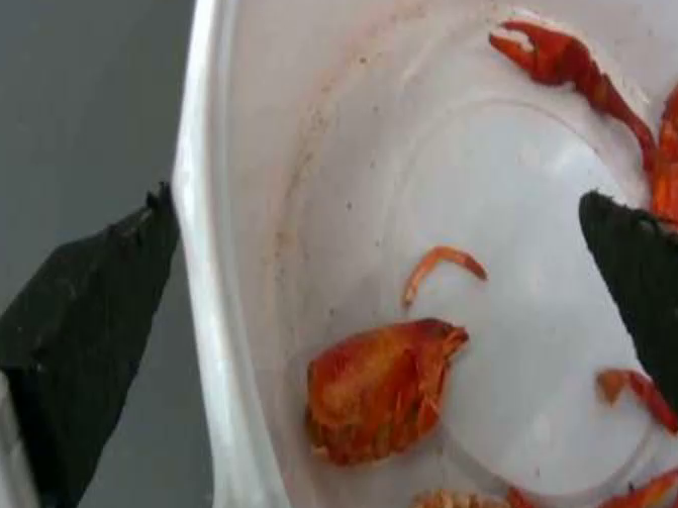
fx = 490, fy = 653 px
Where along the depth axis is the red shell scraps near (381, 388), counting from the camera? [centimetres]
It's 15 cm away.

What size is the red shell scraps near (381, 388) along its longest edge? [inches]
I'd guess 2 in.

